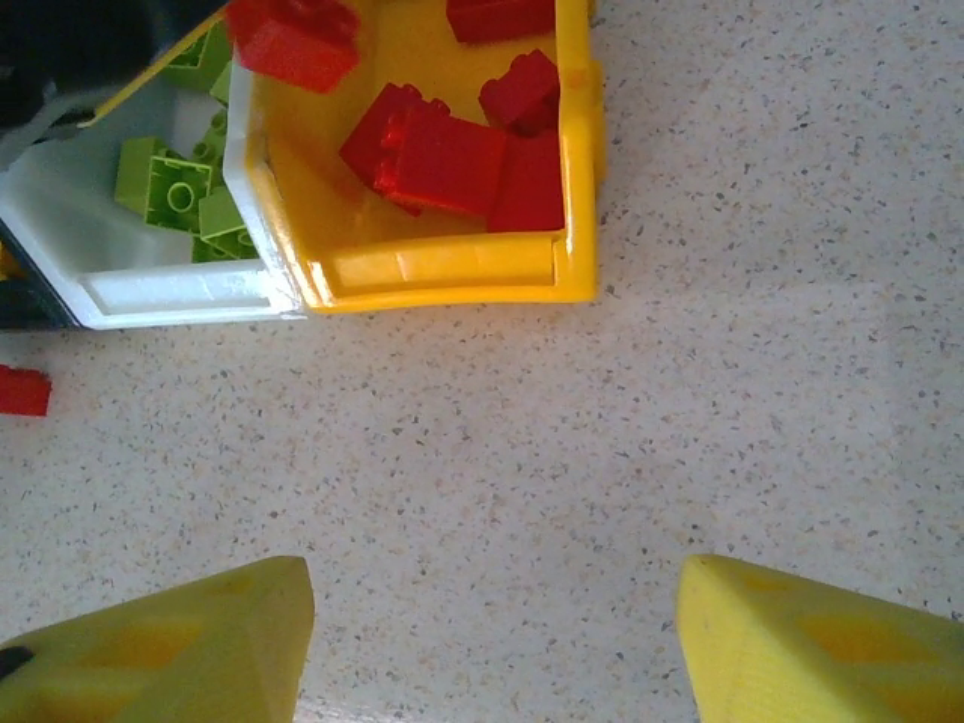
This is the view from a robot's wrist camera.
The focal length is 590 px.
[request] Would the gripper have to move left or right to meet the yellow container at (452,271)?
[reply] left
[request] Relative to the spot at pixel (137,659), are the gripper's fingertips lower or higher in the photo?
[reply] higher
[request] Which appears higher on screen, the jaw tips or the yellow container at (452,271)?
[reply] the yellow container at (452,271)
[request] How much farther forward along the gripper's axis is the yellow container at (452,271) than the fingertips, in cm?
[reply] 15.1
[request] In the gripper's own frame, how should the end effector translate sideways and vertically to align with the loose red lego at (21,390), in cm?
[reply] 24.2 to the left; 7.3 down
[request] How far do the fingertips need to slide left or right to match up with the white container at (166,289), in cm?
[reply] 14.2 to the left
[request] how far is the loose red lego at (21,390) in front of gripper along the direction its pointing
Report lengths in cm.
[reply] 19.7
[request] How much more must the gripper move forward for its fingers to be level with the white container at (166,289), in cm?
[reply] 17.8
